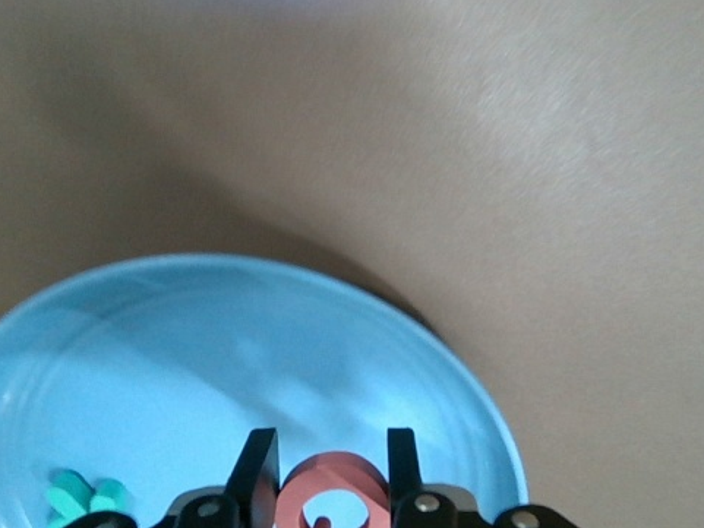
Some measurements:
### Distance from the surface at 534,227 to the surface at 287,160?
roughly 79 millimetres

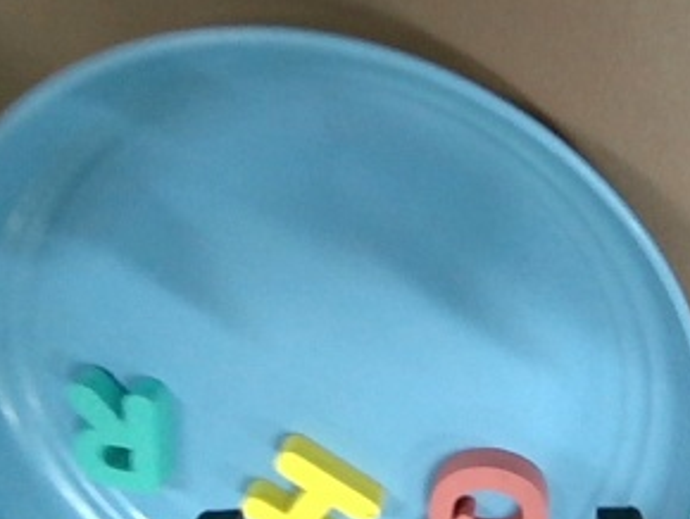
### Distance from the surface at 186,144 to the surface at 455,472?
roughly 107 millimetres

